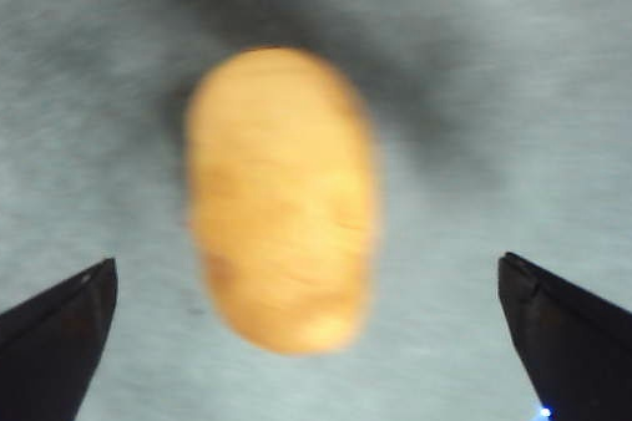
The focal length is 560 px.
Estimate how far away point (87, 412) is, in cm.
22.1
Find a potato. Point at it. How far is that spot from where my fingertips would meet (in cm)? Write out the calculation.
Where the fingertips would meet: at (309, 274), depth ≈ 13.3 cm
Potato: at (282, 198), depth ≈ 15.5 cm
Forward = object depth - fingertip depth = 15.5 - 13.3 = 2.2 cm
Right of the fingertips ≈ -0.7 cm
Down from the fingertips ≈ -1.6 cm
Total distance = √(forward² + right² + down²) = √(2.2² + (-0.7)² + (-1.6)²) = 2.8 cm
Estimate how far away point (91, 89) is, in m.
0.209
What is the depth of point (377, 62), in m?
0.205
